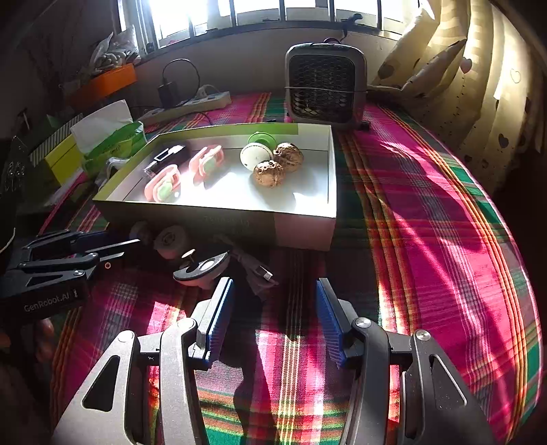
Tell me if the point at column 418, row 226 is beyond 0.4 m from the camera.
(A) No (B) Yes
A

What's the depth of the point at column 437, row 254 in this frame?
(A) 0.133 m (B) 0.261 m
A

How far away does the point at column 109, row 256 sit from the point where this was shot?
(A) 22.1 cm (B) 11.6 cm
B

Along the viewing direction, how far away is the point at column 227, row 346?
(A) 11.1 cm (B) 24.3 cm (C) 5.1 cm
A

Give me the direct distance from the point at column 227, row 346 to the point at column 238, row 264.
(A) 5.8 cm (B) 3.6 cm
A

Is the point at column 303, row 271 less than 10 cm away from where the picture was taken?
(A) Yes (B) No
B

